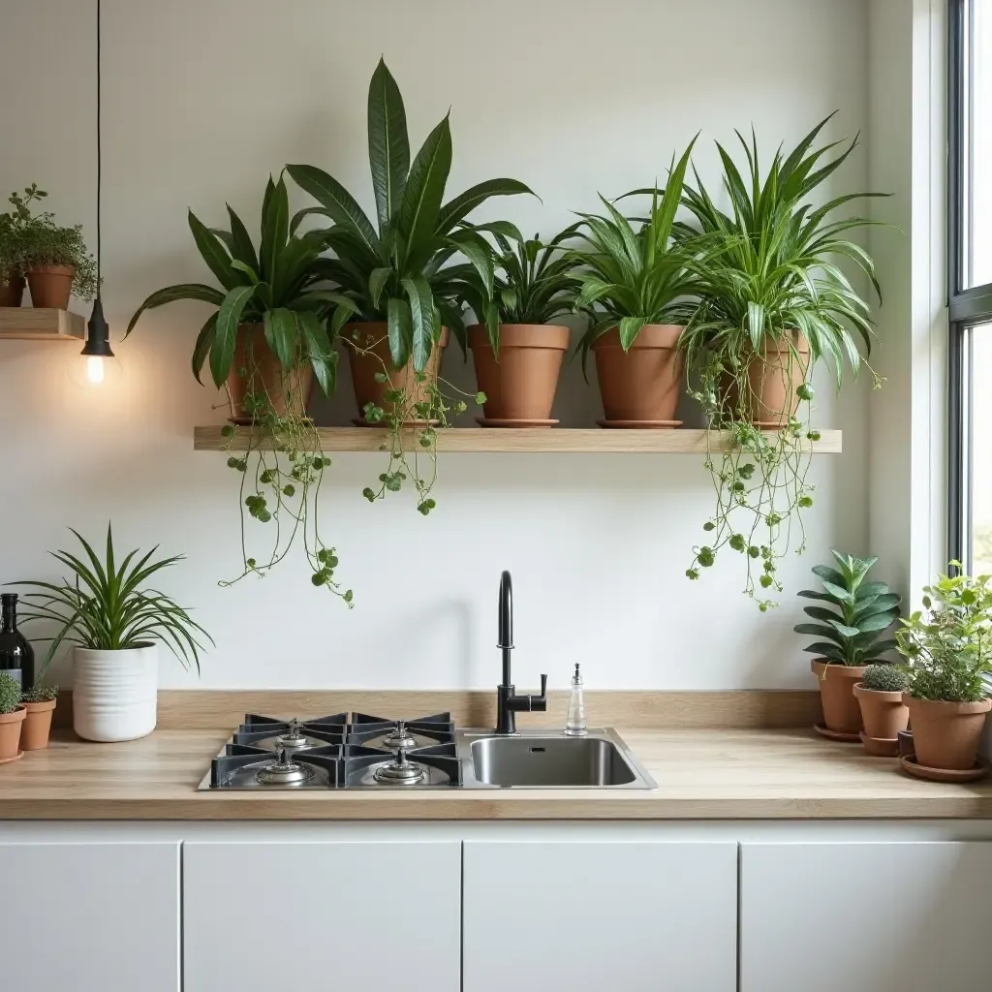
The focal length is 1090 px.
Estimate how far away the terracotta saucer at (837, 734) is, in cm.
268.2
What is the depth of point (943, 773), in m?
2.295
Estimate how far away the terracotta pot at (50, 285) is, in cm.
258.0
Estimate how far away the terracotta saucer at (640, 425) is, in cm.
260.5
